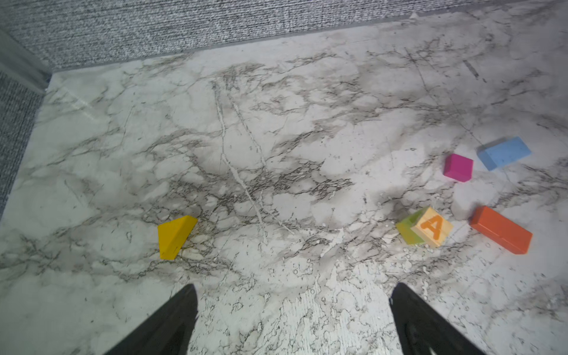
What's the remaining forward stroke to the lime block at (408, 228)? The lime block at (408, 228): 0.135 m.
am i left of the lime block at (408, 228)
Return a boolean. True
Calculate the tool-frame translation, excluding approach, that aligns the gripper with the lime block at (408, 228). It's 0.148 m right and 0.072 m down in the gripper's frame.
